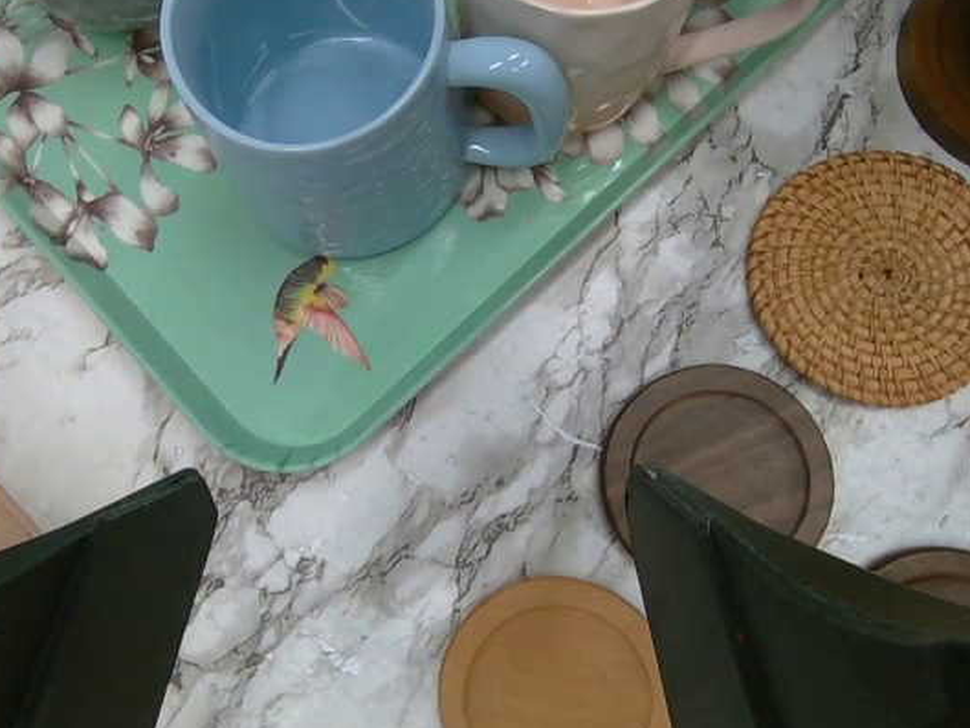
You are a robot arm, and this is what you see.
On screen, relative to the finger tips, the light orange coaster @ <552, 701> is lower.
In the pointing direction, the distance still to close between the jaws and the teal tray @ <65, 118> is 21.9 cm.
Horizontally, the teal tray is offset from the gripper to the left.
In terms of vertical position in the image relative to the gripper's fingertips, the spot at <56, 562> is further down.
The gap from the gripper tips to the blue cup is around 22.2 cm.
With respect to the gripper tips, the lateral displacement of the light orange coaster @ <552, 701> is 4.5 cm right.
